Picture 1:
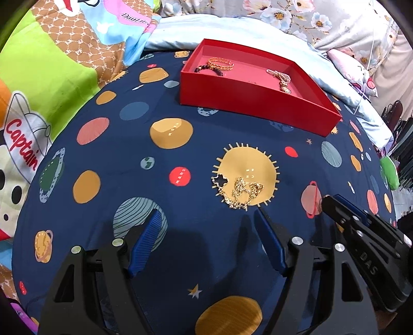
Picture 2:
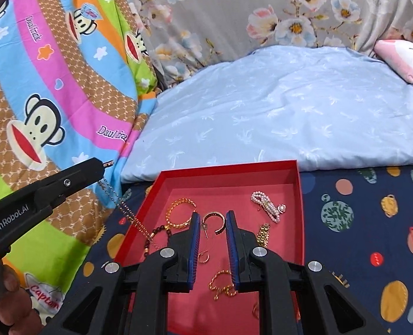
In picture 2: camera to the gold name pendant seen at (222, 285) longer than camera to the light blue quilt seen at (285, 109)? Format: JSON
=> {"result": false}
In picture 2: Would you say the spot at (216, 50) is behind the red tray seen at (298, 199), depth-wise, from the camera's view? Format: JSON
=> {"result": true}
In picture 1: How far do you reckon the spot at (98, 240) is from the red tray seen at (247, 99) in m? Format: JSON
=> {"result_m": 0.219}
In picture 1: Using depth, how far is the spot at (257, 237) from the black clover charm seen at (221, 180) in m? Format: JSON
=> {"result_m": 0.062}
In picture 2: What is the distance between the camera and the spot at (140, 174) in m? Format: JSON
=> {"result_m": 0.391}
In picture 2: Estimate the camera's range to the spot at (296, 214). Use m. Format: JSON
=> {"result_m": 0.215}
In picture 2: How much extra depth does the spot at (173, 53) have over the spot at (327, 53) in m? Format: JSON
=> {"result_m": 0.303}
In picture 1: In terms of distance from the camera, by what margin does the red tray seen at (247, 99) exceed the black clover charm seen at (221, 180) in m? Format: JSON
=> {"result_m": 0.034}
